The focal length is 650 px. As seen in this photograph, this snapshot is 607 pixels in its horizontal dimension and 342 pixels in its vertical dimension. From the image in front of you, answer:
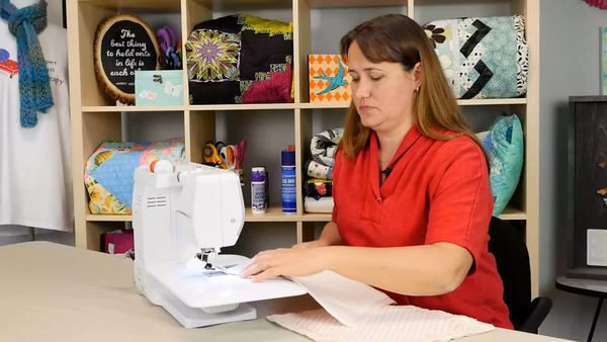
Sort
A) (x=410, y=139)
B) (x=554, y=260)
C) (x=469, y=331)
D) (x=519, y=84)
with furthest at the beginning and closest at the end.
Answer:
(x=554, y=260)
(x=519, y=84)
(x=410, y=139)
(x=469, y=331)

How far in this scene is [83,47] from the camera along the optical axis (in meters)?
2.83

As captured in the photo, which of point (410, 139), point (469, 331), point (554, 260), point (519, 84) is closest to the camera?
point (469, 331)

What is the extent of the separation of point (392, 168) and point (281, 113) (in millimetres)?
1481

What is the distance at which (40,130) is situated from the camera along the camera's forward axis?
2.91 m

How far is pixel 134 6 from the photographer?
297 cm

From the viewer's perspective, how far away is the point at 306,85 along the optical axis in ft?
9.27

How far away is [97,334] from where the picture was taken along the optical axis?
1.28 meters

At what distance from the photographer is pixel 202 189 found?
1381 mm

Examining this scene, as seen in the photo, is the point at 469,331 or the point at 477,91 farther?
the point at 477,91

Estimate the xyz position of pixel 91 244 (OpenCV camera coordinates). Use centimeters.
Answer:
(-95, 33, 292)

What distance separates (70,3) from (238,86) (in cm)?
83

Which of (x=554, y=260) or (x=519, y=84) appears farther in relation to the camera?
(x=554, y=260)

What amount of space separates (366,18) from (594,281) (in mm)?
1484

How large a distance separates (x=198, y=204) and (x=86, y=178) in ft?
5.28

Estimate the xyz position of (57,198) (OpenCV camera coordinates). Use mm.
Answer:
(-1114, 126, 2945)

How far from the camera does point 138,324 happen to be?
134 centimetres

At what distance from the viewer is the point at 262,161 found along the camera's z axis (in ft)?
10.2

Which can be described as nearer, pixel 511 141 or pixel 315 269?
pixel 315 269

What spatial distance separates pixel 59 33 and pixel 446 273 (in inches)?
91.0

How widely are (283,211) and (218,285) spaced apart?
142cm

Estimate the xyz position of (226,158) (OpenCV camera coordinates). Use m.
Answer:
(-0.33, -0.05, 2.82)

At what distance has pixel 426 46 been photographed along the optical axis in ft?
5.37
